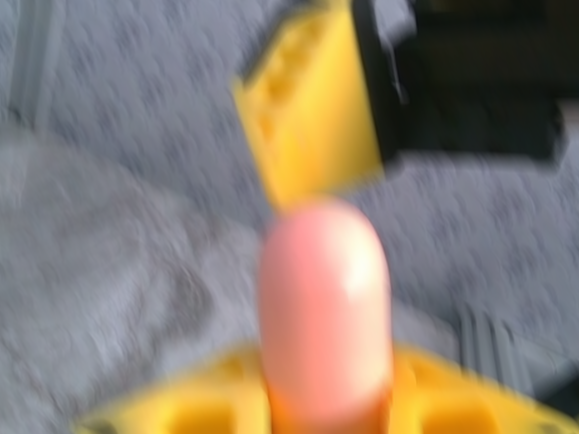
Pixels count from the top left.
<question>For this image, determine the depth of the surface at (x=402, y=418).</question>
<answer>0.066 m</answer>
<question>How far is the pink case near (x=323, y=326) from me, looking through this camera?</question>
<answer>0.071 m</answer>
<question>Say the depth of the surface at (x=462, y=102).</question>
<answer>0.157 m</answer>
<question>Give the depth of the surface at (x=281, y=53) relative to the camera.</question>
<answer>0.137 m</answer>
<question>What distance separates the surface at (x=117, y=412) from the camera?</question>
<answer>0.069 m</answer>
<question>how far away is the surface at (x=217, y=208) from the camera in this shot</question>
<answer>0.766 m</answer>
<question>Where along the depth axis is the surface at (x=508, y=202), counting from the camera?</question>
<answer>0.644 m</answer>
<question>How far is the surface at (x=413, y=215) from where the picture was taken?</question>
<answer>0.685 m</answer>
